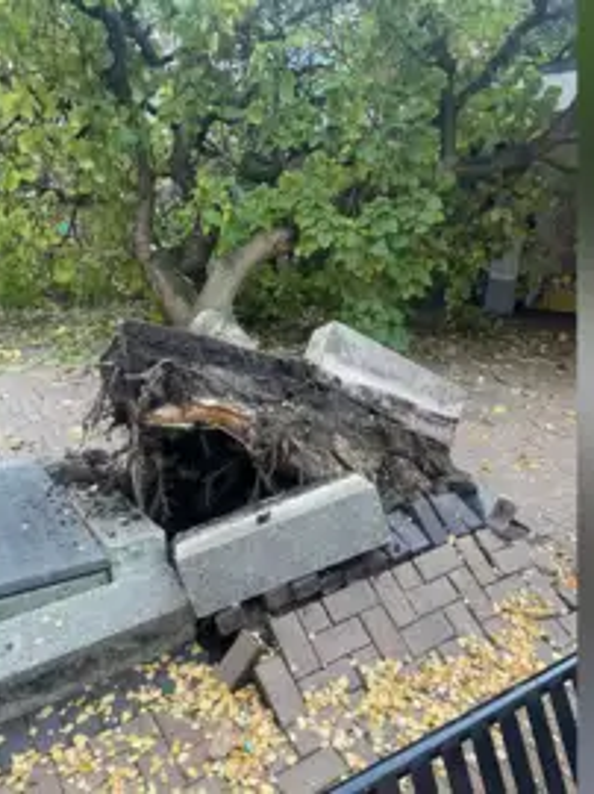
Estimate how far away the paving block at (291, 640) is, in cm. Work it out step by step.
Edge pixels: (280, 616), (309, 674)
Real size ≈ 16.1 cm
Size in pixels = √((309 − 280)² + (674 − 616)²) = 65 px
Focal length ≈ 870 px
Depth = focal length × real size ÷ size in pixels = 870 × 16.1 ÷ 65 = 215.5 cm
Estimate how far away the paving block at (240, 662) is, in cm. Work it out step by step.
Edge pixels: (259, 632), (224, 684)
Real size ≈ 15.0 cm
Size in pixels = √((259 − 224)² + (684 − 632)²) = 63 px
Depth = focal length × real size ÷ size in pixels = 870 × 15.0 ÷ 63 = 207.1 cm
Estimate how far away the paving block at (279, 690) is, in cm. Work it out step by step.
Edge pixels: (261, 657), (296, 719)
Real size ≈ 16.6 cm
Size in pixels = √((296 − 261)² + (719 − 657)²) = 71 px
Depth = focal length × real size ÷ size in pixels = 870 × 16.6 ÷ 71 = 203.4 cm
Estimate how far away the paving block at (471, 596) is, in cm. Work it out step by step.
Edge pixels: (458, 568), (487, 615)
Real size ≈ 15.2 cm
Size in pixels = √((487 − 458)² + (615 − 568)²) = 55 px
Depth = focal length × real size ÷ size in pixels = 870 × 15.2 ÷ 55 = 240.4 cm
